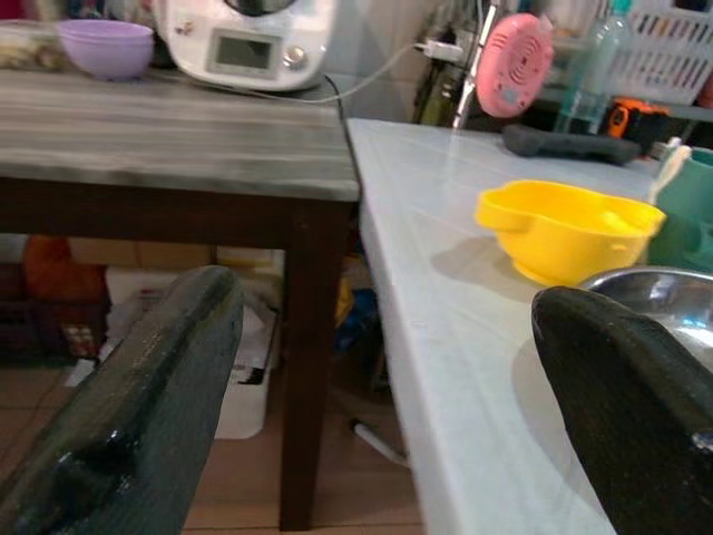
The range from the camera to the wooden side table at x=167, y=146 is 500 mm.
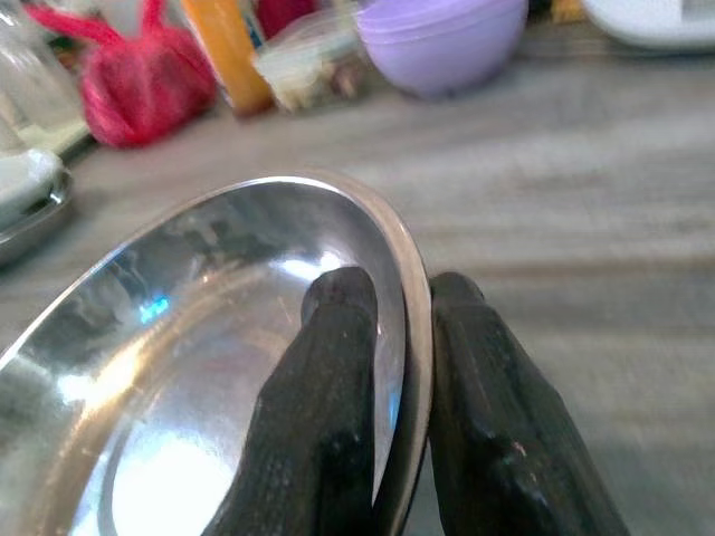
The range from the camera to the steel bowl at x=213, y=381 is 162 mm.
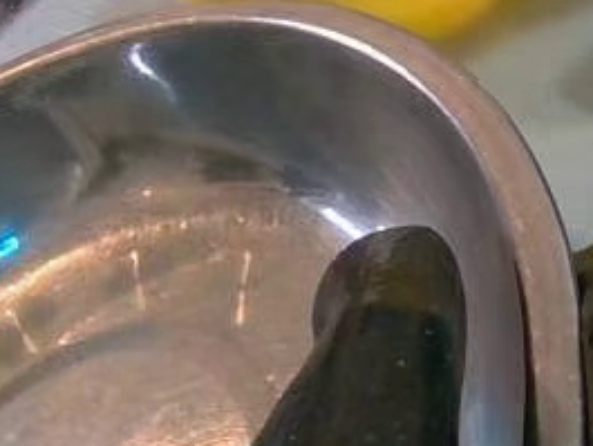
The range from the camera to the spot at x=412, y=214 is 137 mm.
